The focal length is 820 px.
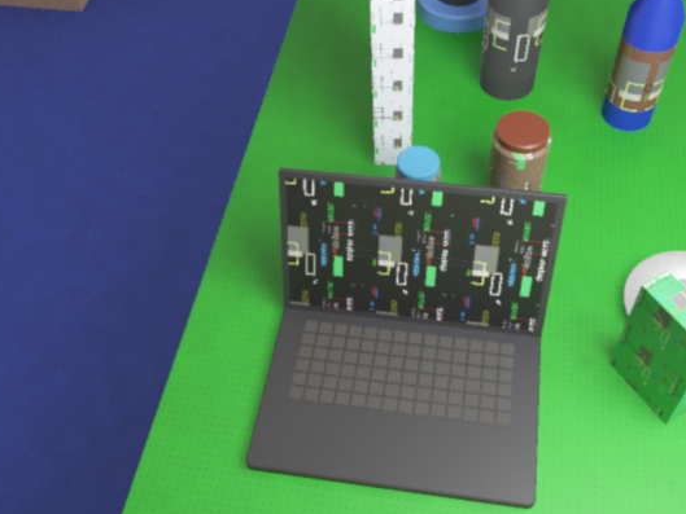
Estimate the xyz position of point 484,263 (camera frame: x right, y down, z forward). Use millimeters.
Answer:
(168, 8, 976)

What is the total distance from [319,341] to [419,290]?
141 millimetres

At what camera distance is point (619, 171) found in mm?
1196

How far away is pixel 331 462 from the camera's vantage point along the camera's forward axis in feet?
3.08

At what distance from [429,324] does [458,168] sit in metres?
0.28

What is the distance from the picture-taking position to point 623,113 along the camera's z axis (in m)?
1.22

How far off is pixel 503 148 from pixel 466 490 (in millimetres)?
436

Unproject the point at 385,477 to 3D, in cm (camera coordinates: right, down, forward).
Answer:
(4.8, 24.8, 92.4)

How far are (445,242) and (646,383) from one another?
28.5 centimetres

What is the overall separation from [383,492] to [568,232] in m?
0.45

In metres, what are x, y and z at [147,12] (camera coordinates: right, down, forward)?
(-0.632, -0.791, 2.672)

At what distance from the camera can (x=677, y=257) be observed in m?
1.08

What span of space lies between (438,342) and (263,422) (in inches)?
9.32

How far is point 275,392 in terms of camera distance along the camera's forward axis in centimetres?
99.4

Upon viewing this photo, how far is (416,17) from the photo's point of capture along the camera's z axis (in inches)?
56.40

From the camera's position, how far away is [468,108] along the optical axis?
1.29 meters

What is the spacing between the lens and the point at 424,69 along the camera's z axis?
1.35 metres

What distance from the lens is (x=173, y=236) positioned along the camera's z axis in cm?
210.5
